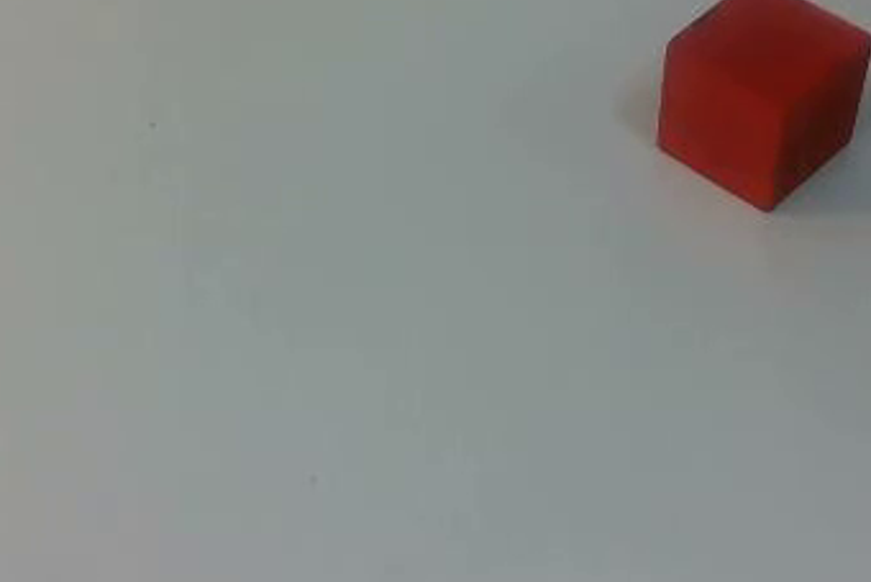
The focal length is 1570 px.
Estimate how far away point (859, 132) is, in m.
0.56
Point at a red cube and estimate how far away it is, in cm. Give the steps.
Location: (767, 70)
Endpoints: (712, 178), (809, 1)
Size in the image = √((809 − 712)² + (178 − 1)²) = 202 px
Actual size ≈ 6.7 cm
Depth = focal length × actual size / size in the image = 1570 × 6.7 / 202 = 52.1 cm
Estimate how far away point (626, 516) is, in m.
0.47
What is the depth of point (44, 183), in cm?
56.9
